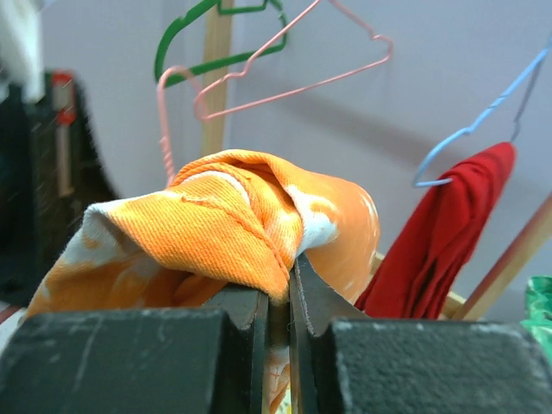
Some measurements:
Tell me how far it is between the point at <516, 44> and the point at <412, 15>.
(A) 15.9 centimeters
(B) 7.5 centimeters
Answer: (A)
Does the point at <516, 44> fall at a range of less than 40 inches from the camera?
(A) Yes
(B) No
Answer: (A)
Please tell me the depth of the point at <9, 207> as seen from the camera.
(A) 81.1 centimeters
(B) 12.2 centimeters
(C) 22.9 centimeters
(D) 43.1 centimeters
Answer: (B)
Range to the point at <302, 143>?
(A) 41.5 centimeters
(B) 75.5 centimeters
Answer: (B)
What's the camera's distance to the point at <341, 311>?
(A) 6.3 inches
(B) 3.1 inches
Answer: (B)
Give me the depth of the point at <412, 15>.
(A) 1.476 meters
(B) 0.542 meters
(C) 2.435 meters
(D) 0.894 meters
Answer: (B)
